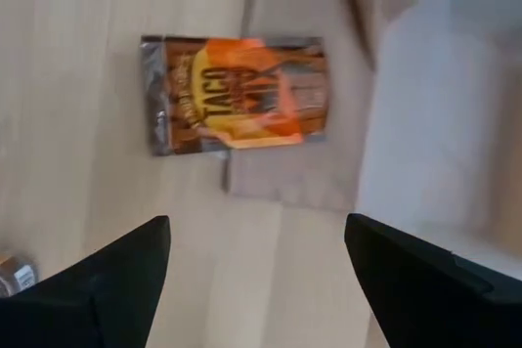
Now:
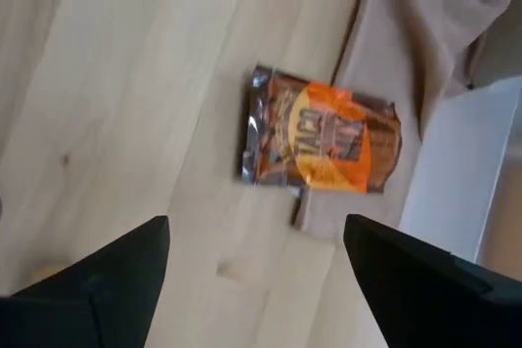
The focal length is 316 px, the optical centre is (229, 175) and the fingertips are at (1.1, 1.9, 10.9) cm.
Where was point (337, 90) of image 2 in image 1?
[246, 40]
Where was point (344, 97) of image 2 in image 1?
[253, 46]
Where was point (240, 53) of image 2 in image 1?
[130, 27]
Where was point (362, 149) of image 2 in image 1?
[283, 97]
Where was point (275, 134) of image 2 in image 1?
[179, 101]
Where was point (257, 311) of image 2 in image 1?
[204, 274]
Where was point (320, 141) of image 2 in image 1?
[231, 99]
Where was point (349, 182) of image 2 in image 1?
[277, 135]
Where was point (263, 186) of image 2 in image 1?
[182, 155]
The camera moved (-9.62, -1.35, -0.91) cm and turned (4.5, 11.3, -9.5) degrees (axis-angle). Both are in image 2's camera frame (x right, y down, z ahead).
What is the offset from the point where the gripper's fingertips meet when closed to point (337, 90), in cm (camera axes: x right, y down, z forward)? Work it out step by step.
Match in image 1: (246, 40)
Lens distortion: small
Without the rotation = (246, 40) rotated by (-4.5, -11.3, 9.5) degrees = (204, 68)
Parallax in x = 204 - 337 = -133 px
Pixels from centre = 204 - 229 = -25 px
Depth = (focal length × move right - pixels from centre × move ahead) / parallax = (316 × (-9.62) - (-25) × (-0.91)) / (-133) = (-3039.92 - 22.75) / (-133) = -3062.67 / (-133) = 23.0 cm
Right of the camera = (x - centre x) × depth / focal length = (337 - 229) × 23.0 / 316 = 7.9 cm
Down from the camera = (y - centre y) × depth / focal length = (90 - 175) × 23.0 / 316 = -6.2 cm
From the fingertips = (right, down, depth) - fingertips = (7.9, -6.2, 23.0) - (1.1, 1.9, 10.9) = (6.8, -8.1, 12.1) cm
If I closed now, would that point be between the fingertips? no
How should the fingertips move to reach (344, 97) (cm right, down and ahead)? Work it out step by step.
Match in image 1: (253, 46)
Lens distortion: small
Without the rotation = (253, 46) rotated by (-4.5, -11.3, 9.5) degrees = (209, 75)
Parallax in x = 209 - 344 = -135 px
Pixels from centre = 209 - 229 = -20 px
Depth = (focal length × move right - pixels from centre × move ahead) / parallax = (316 × (-9.62) - (-20) × (-0.91)) / (-135) = (-3039.92 - 18.2) / (-135) = -3058.12 / (-135) = 22.7 cm
Right of the camera = (x - centre x) × depth / focal length = (344 - 229) × 22.7 / 316 = 8.3 cm
Down from the camera = (y - centre y) × depth / focal length = (97 - 175) × 22.7 / 316 = -5.6 cm
From the fingertips = (right, down, depth) - fingertips = (8.3, -5.6, 22.7) - (1.1, 1.9, 10.9) = (7.2, -7.5, 11.8) cm
If I closed now, would that point be between the fingertips? no
